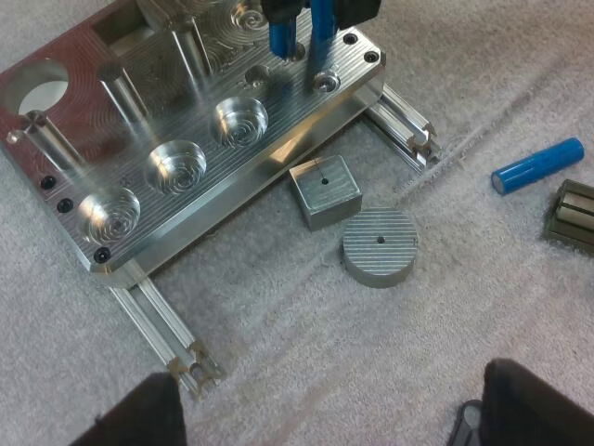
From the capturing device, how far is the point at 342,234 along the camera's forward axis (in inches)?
15.98

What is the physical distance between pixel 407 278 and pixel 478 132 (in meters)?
0.131

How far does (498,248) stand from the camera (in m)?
0.395

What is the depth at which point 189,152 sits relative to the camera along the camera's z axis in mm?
378

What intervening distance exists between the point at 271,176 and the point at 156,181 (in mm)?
79

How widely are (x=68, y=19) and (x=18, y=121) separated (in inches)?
6.32

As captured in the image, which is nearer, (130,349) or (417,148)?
(130,349)

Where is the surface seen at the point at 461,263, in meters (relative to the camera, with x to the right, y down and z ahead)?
(0.106, 0.021, 0.392)

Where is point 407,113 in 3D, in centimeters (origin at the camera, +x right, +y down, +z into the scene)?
(7.3, -8.8, 41.8)

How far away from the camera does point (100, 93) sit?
1.313ft

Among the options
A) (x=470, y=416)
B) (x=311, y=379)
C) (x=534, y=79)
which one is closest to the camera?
(x=470, y=416)

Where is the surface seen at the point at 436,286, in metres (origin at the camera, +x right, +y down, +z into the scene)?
(0.087, 0.036, 0.387)

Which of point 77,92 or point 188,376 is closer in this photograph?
point 188,376

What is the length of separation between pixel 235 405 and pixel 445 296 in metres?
0.157

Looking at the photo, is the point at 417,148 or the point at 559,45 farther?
the point at 559,45

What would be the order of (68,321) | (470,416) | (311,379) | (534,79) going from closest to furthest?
(470,416) < (311,379) < (68,321) < (534,79)

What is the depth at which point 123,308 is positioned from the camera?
374mm

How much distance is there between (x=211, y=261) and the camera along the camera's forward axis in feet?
1.333

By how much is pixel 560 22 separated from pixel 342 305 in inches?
11.82

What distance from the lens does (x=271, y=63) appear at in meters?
0.400

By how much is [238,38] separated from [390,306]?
0.720ft

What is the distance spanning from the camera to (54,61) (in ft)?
1.362

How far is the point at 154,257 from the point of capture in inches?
14.59
